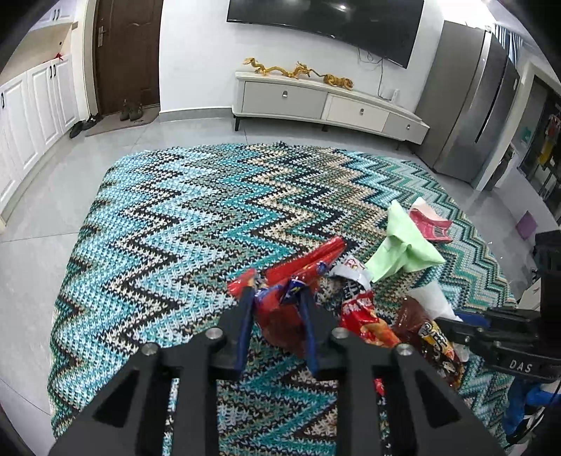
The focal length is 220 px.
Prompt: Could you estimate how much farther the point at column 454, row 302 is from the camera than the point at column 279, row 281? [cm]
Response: 5.3

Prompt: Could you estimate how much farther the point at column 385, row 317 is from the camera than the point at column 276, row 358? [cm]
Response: 3.0

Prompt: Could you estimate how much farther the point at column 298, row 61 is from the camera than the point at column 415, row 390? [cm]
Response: 119.4

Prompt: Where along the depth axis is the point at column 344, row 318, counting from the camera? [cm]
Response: 13.8

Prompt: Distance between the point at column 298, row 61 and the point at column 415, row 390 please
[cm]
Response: 182.7

